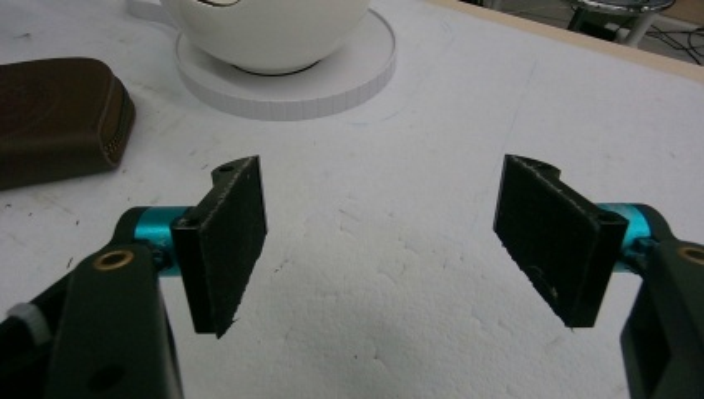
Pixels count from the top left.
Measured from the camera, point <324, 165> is 21.0 cm away.
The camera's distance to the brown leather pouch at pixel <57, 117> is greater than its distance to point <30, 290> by 3.1 cm.
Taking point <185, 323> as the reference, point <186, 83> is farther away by 9.9 cm.
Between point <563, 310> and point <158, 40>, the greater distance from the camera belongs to point <158, 40>.
